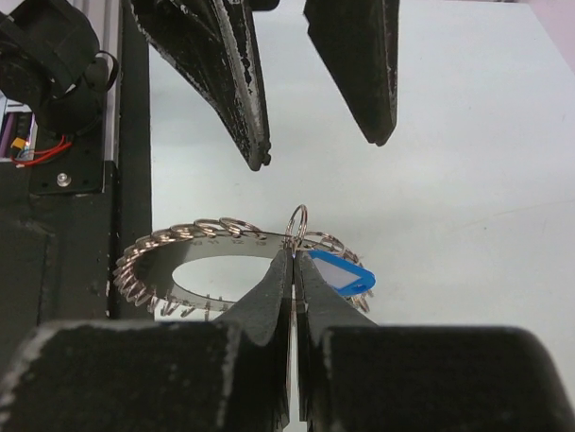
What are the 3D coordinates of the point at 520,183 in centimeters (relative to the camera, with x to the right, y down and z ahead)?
(32.8, -4.5, 50.6)

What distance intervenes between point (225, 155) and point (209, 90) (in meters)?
0.336

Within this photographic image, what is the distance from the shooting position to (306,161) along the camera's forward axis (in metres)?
0.473

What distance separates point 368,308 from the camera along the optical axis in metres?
0.395

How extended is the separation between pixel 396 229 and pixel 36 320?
388 mm

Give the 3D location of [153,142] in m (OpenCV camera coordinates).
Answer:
(-0.163, -0.090, 0.454)

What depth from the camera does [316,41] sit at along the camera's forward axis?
147 millimetres

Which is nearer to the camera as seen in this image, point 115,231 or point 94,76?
point 115,231

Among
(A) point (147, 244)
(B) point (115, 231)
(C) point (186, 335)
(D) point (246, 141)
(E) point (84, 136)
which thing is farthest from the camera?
(E) point (84, 136)

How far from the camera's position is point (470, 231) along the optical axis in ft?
1.513

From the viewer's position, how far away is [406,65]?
1.902 feet

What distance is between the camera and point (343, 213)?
17.59 inches

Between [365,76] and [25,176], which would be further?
[25,176]

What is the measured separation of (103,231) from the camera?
0.391 metres

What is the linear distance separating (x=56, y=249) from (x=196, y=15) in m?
0.342

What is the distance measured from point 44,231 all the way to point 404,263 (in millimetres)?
391

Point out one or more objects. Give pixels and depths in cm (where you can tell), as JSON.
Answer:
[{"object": "keyring", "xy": [218, 245]}, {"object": "blue-headed key", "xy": [342, 273], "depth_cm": 18.3}]

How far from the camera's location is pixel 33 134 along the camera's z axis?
0.431m
